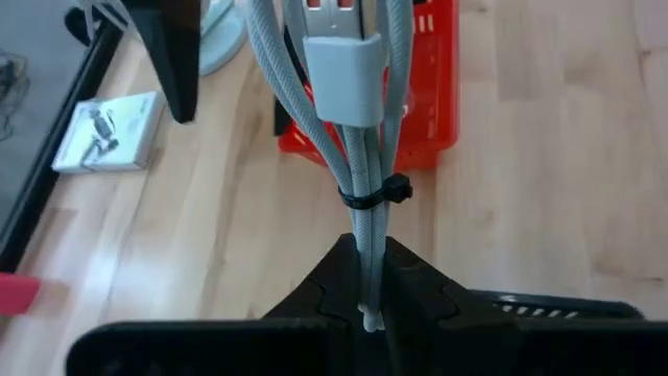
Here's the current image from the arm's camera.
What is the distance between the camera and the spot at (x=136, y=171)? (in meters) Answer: I'd say 0.332 meters.
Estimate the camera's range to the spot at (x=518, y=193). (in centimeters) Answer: I'd say 21.9 centimeters.
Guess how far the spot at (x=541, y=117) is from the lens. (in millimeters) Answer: The spot at (x=541, y=117) sits about 234 millimeters away.
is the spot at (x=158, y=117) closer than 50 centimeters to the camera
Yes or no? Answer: Yes.
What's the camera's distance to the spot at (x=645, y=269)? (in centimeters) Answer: About 18.3 centimeters.
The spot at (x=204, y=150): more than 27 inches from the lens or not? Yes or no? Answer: No.
